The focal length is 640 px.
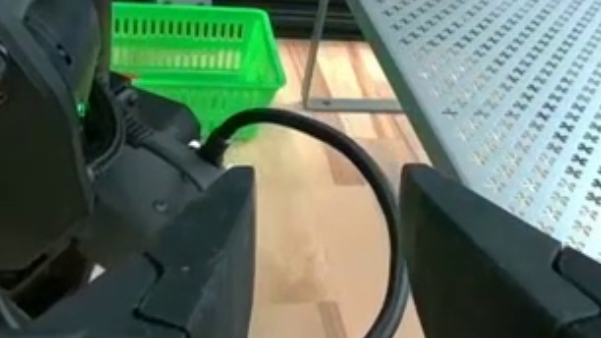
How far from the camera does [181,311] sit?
6.2 cm

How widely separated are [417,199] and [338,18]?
21.08 inches

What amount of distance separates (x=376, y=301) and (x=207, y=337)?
0.319 meters

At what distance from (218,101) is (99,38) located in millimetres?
256

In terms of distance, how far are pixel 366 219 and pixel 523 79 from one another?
0.147 meters

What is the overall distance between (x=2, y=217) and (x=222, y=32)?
1.268ft

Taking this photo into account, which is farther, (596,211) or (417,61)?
(417,61)

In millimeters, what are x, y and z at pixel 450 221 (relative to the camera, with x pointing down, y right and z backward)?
(7, 19, -85)

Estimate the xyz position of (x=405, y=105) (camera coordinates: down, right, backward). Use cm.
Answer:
(-3.1, 5.0, -30.7)

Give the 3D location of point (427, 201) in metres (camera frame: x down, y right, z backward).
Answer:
(0.004, 0.018, -0.093)

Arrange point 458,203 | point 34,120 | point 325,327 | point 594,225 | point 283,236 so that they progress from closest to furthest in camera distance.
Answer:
point 458,203, point 34,120, point 594,225, point 325,327, point 283,236

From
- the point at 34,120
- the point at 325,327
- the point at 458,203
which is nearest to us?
the point at 458,203

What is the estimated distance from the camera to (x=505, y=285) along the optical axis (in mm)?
71

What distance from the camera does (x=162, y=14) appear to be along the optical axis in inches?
19.61

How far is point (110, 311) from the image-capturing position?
6.2 cm

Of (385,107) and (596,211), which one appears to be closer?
(596,211)

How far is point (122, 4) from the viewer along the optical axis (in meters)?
0.491

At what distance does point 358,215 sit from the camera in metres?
0.430

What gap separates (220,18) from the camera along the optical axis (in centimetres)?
50.4

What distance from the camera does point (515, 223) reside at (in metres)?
0.084

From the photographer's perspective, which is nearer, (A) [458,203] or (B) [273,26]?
(A) [458,203]

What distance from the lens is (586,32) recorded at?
1.263ft

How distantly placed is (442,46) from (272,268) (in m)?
0.161
